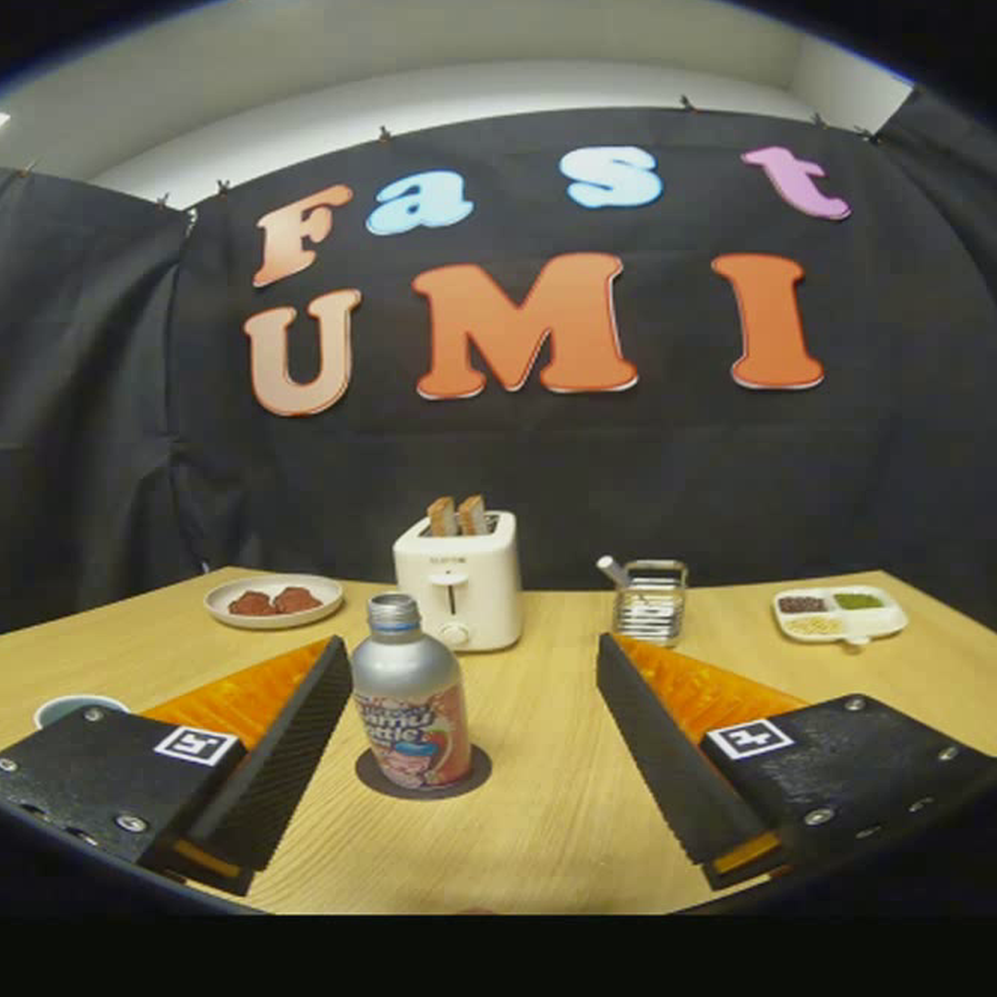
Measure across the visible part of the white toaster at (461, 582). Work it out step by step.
True size ~ 13.0 cm
Opposite edges: (399, 587), (518, 578)
Size in the image = sqrt((518 - 399)**2 + (587 - 578)**2) = 119 px
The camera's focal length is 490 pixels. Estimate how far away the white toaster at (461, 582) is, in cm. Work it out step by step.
Depth = focal length * true size / size in the image = 490 * 13.0 / 119 = 53.5 cm
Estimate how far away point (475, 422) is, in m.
0.832
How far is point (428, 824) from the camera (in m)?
0.229
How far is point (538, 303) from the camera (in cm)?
76.9
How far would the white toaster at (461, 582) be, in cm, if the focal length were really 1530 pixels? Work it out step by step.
Depth = focal length * true size / size in the image = 1530 * 13.0 / 119 = 167.1 cm
